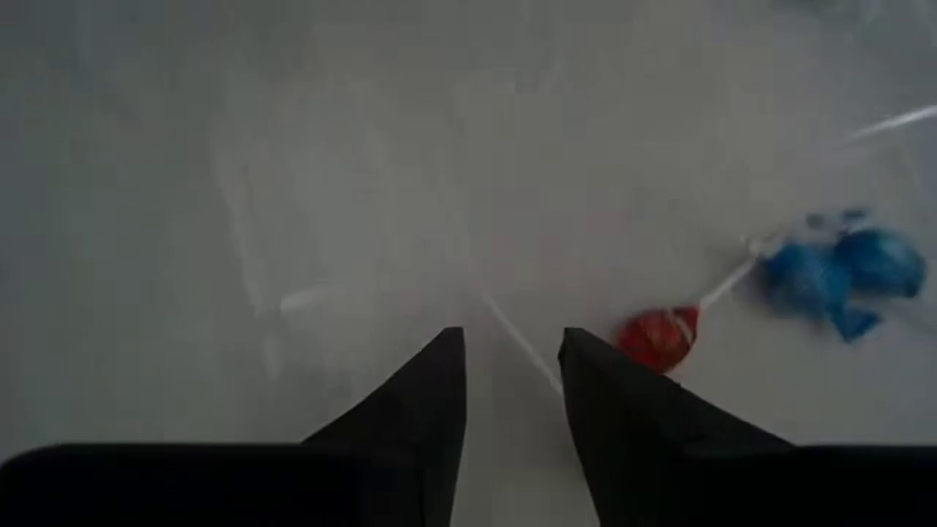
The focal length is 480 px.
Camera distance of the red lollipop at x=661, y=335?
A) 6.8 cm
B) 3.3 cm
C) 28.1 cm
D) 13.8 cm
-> D
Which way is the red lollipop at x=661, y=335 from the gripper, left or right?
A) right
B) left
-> A
